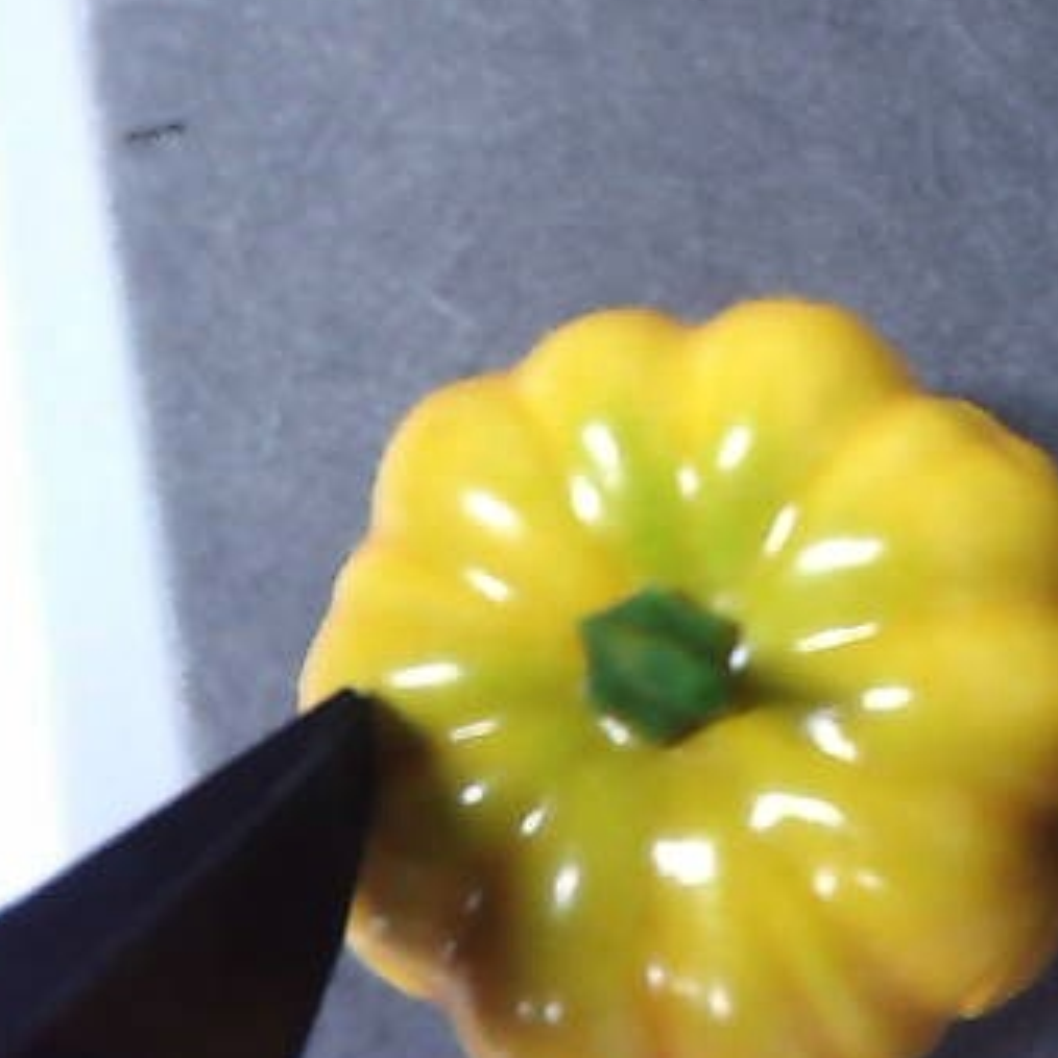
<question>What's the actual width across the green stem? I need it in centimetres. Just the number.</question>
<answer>1.2</answer>
